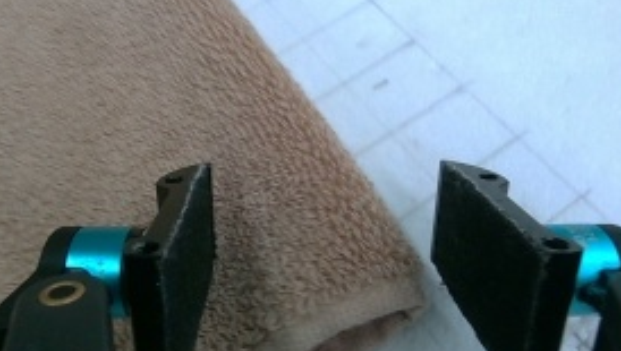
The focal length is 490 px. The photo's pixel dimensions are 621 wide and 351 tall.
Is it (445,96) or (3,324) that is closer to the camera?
(3,324)

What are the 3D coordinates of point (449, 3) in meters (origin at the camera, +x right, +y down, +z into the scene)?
(0.040, -0.050, 0.146)

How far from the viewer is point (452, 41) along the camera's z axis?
14.0 cm

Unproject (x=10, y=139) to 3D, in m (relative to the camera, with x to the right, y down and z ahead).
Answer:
(-0.074, -0.009, 0.116)

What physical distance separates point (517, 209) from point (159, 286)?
5.5 centimetres

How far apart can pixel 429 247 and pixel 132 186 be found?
0.206 feet

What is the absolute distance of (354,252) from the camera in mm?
90

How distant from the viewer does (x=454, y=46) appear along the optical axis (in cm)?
13.9

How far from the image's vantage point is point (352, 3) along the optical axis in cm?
14.8

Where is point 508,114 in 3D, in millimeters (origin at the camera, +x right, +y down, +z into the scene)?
(50, -15, 128)

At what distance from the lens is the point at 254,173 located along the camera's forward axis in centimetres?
10.1

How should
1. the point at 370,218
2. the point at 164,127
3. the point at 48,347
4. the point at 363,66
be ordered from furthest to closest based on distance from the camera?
the point at 363,66
the point at 164,127
the point at 370,218
the point at 48,347

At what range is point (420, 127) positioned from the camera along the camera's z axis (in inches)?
5.01

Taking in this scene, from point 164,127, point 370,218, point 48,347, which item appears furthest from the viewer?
point 164,127

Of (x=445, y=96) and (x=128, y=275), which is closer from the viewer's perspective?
(x=128, y=275)

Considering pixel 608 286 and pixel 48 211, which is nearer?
pixel 608 286

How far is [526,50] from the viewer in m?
0.137

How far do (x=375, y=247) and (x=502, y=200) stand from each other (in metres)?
0.023

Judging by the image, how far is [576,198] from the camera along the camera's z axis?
0.118 meters

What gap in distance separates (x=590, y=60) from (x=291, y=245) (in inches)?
3.86

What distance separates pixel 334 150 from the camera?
100 mm

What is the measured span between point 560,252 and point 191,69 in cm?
9.1

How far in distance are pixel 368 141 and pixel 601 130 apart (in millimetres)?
56
